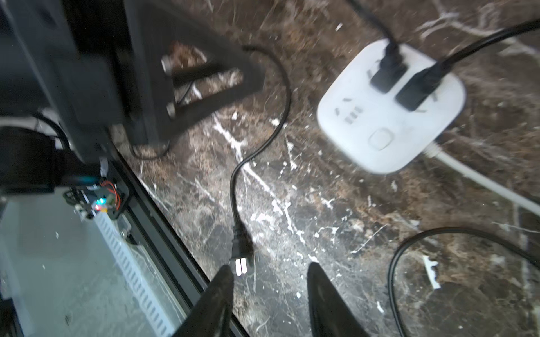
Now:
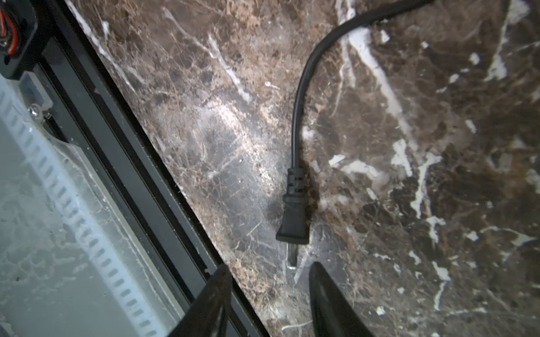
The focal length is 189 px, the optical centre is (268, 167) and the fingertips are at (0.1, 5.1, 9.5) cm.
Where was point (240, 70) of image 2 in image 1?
[209, 189]
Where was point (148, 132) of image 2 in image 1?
[174, 228]
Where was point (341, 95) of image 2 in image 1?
[247, 188]
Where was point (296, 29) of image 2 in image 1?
[224, 169]
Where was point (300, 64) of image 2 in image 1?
[229, 181]
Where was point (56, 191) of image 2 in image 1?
[130, 276]
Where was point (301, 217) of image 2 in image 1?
[240, 247]
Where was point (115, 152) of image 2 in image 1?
[160, 243]
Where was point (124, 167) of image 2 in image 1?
[164, 250]
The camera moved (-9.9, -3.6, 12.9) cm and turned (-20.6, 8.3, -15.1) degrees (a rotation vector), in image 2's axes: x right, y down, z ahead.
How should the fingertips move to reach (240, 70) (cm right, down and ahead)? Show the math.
Match in image 1: (209, 189)
Lens distortion: small
Without the rotation = (209, 189) rotated by (20.6, -8.3, 15.1) degrees = (180, 98)
Parallax in x = 180 - 240 = -60 px
Pixels from centre = 180 - 268 = -88 px
Depth = (focal length * move right - pixels from centre * move ahead) / parallax = (189 * (-9.9) - (-88) * 12.9) / (-60) = (-1871.1 - (-1135.2)) / (-60) = -735.9 / (-60) = 12.3 cm
Right of the camera ~ -1.8 cm
Down from the camera ~ -5.9 cm
Offset = (right, down, depth) - fingertips = (-1.8, -5.9, 12.3) - (0.1, 5.1, 9.5) = (-1.9, -11.0, 2.8) cm
Between the fingers? no
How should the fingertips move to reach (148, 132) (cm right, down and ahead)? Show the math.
Match in image 1: (174, 228)
Lens distortion: small
Without the rotation = (174, 228) rotated by (20.6, -8.3, 15.1) degrees = (136, 129)
Parallax in x = 136 - 148 = -12 px
Pixels from centre = 136 - 268 = -132 px
Depth = (focal length * move right - pixels from centre * move ahead) / parallax = (189 * (-9.9) - (-132) * 12.9) / (-12) = (-1871.1 - (-1702.8)) / (-12) = -168.3 / (-12) = 14.0 cm
Right of the camera ~ -9.0 cm
Down from the camera ~ -2.5 cm
Offset = (right, down, depth) - fingertips = (-9.0, -2.5, 14.0) - (0.1, 5.1, 9.5) = (-9.1, -7.6, 4.5) cm
Between the fingers? no
